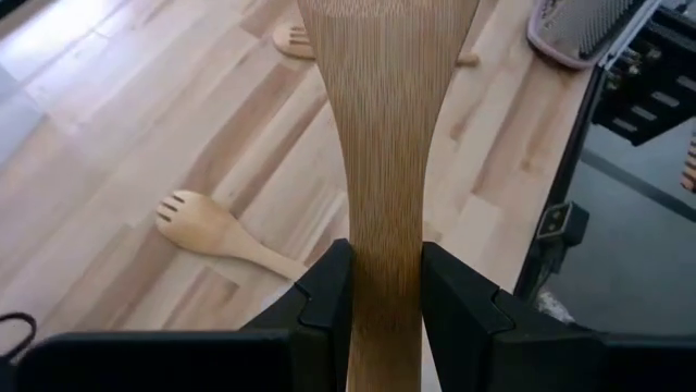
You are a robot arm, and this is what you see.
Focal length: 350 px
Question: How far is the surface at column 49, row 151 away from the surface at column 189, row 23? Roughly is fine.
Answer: about 24 cm

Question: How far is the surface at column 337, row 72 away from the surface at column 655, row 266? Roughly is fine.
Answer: about 188 cm

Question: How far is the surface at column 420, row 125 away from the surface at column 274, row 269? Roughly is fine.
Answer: about 33 cm

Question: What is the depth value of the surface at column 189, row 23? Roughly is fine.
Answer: about 48 cm

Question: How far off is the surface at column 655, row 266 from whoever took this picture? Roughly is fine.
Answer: about 145 cm

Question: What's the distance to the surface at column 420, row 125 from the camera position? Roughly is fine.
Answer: about 9 cm

